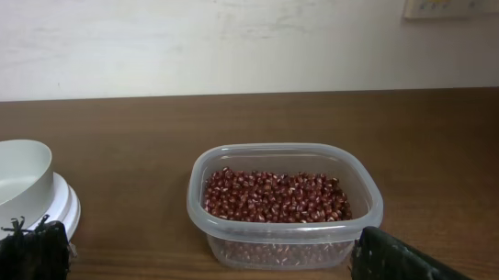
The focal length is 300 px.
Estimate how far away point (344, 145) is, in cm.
44.2
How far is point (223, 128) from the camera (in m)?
0.503
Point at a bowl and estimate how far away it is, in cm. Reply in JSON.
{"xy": [255, 245], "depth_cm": 23.7}
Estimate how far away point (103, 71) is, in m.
0.611
